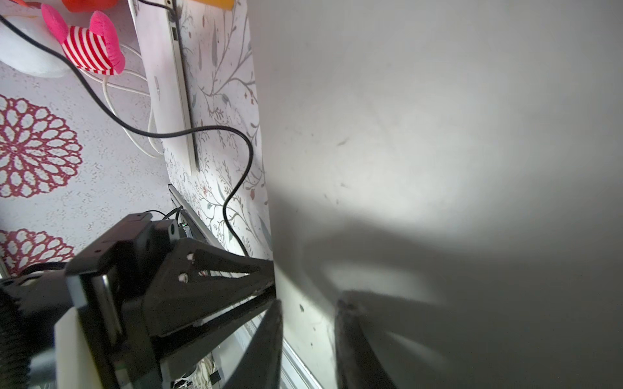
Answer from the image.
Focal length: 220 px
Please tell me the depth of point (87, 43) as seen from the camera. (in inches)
16.7 in
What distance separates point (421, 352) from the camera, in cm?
7.3 cm
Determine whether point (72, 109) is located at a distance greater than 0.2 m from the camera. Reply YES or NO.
YES
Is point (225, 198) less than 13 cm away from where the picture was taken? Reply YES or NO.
NO
